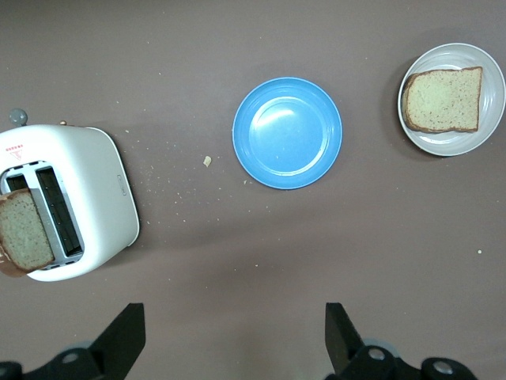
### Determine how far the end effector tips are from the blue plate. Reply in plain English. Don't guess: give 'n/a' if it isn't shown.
Distance is 17.5 inches.

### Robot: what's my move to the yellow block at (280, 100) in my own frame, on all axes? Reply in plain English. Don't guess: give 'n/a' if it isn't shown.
n/a

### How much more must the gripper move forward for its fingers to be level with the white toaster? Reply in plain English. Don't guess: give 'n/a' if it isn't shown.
10.9 inches or so.

